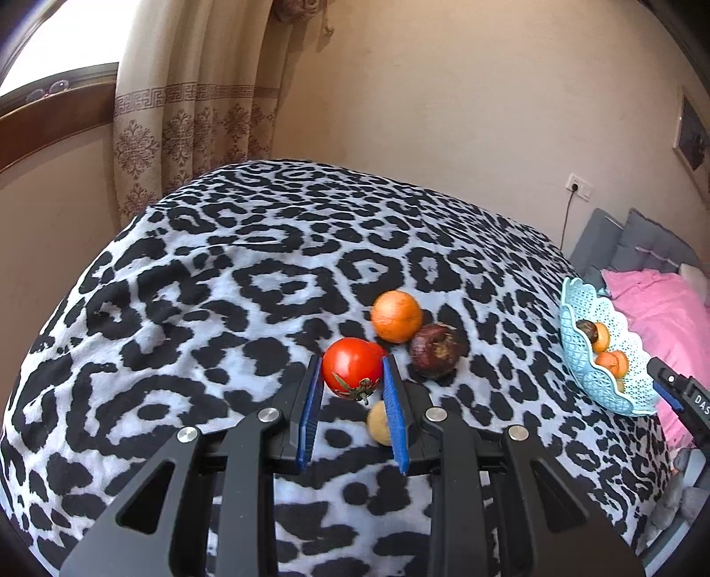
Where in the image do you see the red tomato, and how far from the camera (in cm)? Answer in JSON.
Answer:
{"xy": [353, 369], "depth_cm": 10.9}

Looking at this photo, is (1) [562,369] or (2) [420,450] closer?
(2) [420,450]

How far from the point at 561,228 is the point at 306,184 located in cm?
139.2

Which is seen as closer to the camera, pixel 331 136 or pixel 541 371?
pixel 541 371

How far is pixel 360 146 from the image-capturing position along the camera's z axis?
43.74 inches

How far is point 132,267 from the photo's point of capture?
0.599ft

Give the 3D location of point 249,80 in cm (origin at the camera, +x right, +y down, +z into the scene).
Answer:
(-35.3, -73.6, 68.1)

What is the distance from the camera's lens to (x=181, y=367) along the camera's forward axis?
0.492 ft

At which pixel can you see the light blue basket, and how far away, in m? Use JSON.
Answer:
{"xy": [577, 351], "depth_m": 0.193}

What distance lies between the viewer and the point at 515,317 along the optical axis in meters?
0.273

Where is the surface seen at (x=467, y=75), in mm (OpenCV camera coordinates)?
(501, -938, 816)

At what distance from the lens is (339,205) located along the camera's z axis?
0.370 m

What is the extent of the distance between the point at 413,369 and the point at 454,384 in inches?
1.42

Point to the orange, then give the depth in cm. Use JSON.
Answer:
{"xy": [396, 316], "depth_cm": 19.7}

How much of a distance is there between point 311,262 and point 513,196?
49.15 inches

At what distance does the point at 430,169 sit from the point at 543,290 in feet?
3.154

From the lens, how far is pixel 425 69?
0.843m

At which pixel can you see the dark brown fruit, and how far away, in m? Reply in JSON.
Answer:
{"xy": [434, 351], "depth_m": 0.186}

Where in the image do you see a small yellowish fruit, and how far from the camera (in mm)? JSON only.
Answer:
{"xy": [380, 422], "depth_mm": 142}

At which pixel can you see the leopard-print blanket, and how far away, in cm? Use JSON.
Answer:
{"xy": [178, 289], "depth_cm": 19.2}

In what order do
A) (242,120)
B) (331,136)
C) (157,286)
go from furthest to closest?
1. (331,136)
2. (242,120)
3. (157,286)

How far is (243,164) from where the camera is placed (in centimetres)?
42.5

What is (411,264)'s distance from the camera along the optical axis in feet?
0.964
